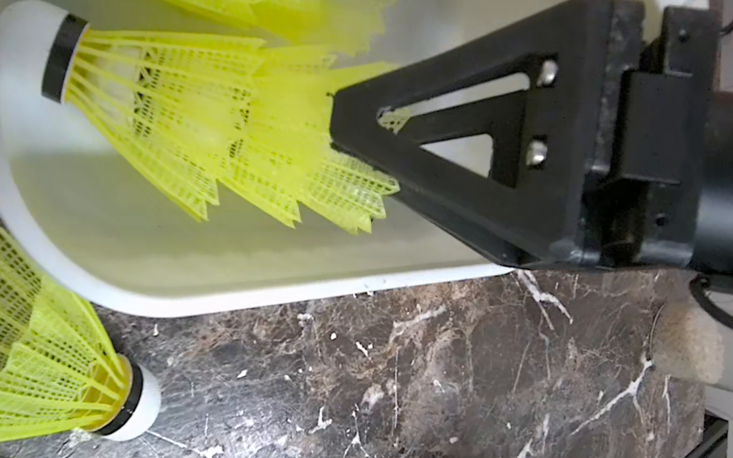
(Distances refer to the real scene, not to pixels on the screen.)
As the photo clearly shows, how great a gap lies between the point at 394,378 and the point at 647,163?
0.641ft

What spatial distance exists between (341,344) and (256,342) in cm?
5.0

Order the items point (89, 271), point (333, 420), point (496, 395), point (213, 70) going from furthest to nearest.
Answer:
point (496, 395) → point (333, 420) → point (213, 70) → point (89, 271)

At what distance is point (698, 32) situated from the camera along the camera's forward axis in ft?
0.490

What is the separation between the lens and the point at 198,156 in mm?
190

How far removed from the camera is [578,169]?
147mm

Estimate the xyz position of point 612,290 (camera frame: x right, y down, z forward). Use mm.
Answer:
(201, 48, 460)

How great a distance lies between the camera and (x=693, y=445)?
60.0 centimetres

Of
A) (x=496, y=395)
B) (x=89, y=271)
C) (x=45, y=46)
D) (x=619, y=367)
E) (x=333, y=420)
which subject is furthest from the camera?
(x=619, y=367)

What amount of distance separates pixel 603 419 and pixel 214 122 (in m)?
0.416

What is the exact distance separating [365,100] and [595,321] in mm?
344

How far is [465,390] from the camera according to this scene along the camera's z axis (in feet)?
1.140

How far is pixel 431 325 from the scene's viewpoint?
0.325 meters

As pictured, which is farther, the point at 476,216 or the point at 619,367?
the point at 619,367

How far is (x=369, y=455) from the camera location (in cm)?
29.9

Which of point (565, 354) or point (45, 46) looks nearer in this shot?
point (45, 46)

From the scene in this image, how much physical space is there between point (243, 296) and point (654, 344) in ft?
1.520

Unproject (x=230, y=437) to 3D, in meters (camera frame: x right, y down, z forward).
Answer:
(-0.061, 0.088, 0.244)

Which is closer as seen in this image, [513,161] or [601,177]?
[601,177]

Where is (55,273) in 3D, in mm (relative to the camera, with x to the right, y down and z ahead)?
(-79, 11, 138)

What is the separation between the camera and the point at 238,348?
245 mm

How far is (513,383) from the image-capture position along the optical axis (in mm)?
379

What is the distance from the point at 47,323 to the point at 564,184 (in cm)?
14.4
